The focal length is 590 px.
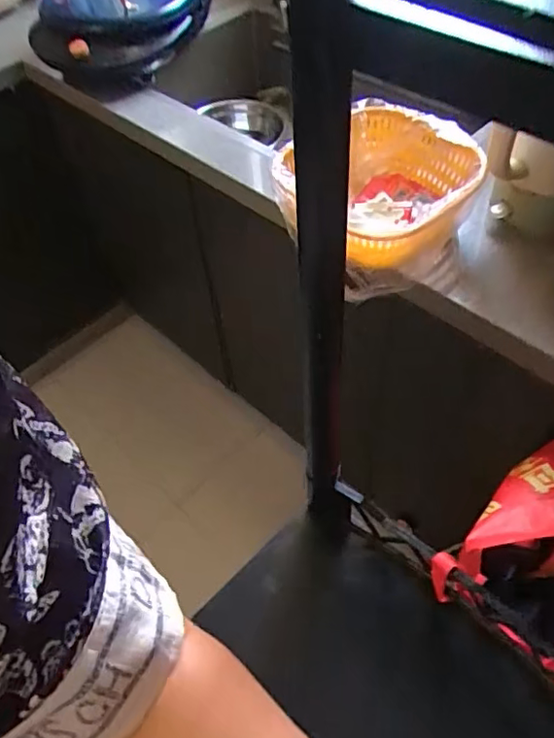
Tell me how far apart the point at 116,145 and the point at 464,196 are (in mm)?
816

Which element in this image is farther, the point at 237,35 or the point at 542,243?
the point at 237,35

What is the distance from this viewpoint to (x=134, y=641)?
0.260 metres

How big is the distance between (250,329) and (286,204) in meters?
0.725

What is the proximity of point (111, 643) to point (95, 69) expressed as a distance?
105.9 cm

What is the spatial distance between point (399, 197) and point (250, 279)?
0.543 m

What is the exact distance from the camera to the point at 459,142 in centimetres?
79.9

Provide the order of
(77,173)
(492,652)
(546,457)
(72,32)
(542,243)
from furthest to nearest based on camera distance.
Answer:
(77,173)
(72,32)
(542,243)
(546,457)
(492,652)

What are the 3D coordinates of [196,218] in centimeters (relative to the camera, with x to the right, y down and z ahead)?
(-17.8, -33.3, 129.8)

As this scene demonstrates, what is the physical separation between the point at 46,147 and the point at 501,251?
1024mm

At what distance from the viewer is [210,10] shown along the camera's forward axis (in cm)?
119.6

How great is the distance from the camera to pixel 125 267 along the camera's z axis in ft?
5.013

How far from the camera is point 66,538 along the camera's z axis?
258 millimetres

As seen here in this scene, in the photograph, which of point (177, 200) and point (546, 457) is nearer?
point (546, 457)

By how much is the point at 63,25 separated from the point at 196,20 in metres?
0.262

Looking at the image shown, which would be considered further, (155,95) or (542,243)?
(155,95)

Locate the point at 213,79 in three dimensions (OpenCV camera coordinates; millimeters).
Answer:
(-145, -660, 1331)

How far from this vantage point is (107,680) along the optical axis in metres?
0.246

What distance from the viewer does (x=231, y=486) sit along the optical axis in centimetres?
208.5

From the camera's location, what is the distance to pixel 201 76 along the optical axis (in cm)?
133.2

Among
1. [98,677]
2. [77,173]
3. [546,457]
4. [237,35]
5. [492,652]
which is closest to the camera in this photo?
[98,677]

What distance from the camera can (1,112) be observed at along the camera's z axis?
49.19 inches

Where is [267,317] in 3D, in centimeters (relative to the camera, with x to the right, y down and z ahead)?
(-2.2, -12.4, 140.0)
